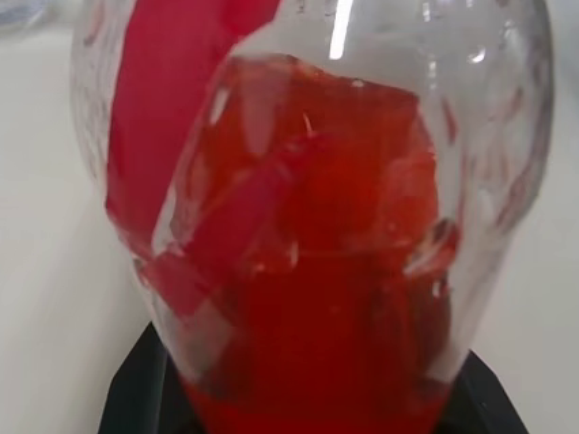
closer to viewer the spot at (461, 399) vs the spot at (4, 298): The spot at (461, 399).
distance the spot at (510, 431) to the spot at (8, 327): 15.7 centimetres.
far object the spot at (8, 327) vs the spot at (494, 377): The spot at (8, 327).
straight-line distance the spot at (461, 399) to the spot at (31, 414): 13.1 centimetres.
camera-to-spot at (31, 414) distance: 15.0 centimetres.
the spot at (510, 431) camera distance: 6.5 centimetres.
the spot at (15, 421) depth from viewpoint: 14.8 centimetres.
